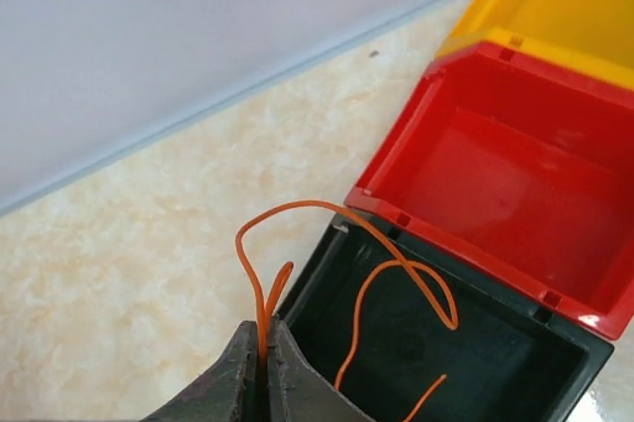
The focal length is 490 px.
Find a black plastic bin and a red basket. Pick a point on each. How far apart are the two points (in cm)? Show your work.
Black plastic bin: pixel (518, 360), depth ≈ 31.4 cm
Red basket: pixel (526, 165), depth ≈ 33.5 cm
Difference in the image plane ≈ 13.3 cm
Depth difference = 33.5 - 31.4 = 2.1 cm
Total distance = √(difference in the image plane² + depth difference²) = √(13.3² + 2.1²) = 13.5 cm
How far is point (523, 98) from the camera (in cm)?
29.8
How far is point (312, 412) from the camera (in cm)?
8.0
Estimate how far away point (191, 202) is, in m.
0.434
